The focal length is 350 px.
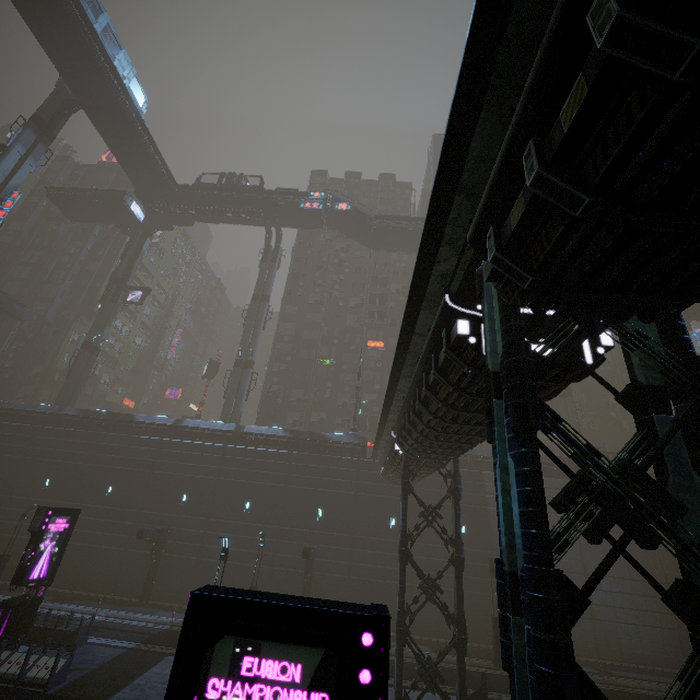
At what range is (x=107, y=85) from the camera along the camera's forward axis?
108 feet

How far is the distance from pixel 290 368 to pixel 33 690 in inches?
1345

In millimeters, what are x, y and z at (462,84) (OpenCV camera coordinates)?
(1433, -3389, 4473)

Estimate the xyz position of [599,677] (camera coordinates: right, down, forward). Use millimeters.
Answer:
(15129, 19830, 21188)

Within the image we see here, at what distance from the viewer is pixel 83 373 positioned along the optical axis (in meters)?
39.4

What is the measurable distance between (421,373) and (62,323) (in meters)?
59.3

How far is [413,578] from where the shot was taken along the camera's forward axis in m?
26.8

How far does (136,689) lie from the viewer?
14.1 m

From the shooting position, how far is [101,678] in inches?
577

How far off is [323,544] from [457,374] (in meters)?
25.3

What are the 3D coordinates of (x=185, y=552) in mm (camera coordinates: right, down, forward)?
(-13088, 16132, 27828)

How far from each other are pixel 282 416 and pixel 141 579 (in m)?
20.3

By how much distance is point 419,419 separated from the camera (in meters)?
12.6

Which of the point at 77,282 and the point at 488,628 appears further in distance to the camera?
the point at 77,282

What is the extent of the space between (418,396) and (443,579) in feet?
74.2

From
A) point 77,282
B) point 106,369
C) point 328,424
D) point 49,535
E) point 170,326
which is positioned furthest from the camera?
point 170,326

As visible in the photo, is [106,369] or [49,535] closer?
[49,535]

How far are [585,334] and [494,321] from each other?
178 centimetres

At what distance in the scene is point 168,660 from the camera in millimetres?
17047

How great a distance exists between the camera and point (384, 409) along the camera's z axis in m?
17.5

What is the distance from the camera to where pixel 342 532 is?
28672 millimetres

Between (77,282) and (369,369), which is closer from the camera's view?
(369,369)

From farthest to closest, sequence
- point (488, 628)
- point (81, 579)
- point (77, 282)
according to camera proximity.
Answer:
point (77, 282) > point (81, 579) > point (488, 628)
